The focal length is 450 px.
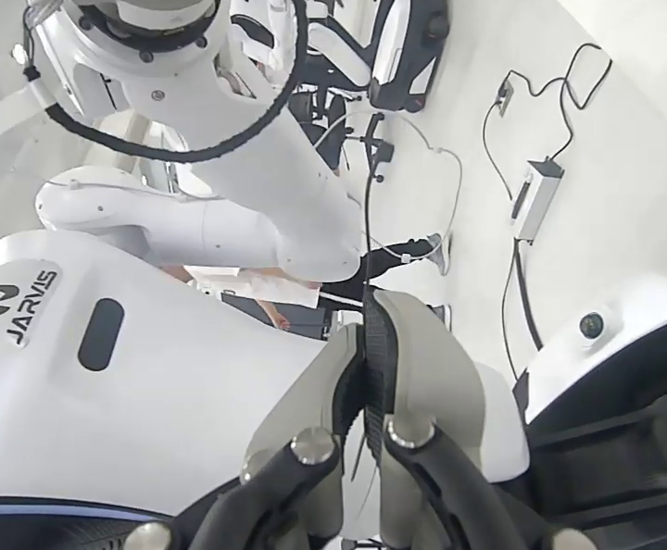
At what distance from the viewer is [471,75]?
2.180 meters

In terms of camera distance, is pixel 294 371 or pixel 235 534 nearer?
pixel 235 534

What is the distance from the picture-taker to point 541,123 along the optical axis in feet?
5.185

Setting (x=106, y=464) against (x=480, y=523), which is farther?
(x=106, y=464)

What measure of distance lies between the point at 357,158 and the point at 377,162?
0.376 m

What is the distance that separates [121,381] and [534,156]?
1.629 m

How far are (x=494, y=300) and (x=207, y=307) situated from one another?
4.995ft

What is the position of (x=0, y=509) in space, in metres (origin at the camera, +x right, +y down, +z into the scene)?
(-0.225, 0.157, 0.277)

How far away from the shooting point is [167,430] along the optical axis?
0.336m

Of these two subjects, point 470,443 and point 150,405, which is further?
point 150,405

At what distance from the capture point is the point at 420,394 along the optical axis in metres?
0.095

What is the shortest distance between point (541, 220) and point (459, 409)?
1.592 m

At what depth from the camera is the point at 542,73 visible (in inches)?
63.30

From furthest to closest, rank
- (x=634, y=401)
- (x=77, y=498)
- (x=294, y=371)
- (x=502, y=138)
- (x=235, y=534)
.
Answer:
1. (x=502, y=138)
2. (x=634, y=401)
3. (x=294, y=371)
4. (x=77, y=498)
5. (x=235, y=534)

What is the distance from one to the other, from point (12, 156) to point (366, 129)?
3.276 metres

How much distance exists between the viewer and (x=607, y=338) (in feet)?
2.368

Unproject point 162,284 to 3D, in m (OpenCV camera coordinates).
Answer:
(-0.159, 0.008, 0.424)

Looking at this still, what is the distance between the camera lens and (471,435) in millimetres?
92

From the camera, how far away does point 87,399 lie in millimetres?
313

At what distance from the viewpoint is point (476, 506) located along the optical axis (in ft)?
0.225

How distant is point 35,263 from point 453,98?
2.370 metres

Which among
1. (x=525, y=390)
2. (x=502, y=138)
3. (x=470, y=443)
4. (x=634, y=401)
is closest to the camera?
(x=470, y=443)

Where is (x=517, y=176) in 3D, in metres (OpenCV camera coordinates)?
(0.704, -0.376, 1.689)
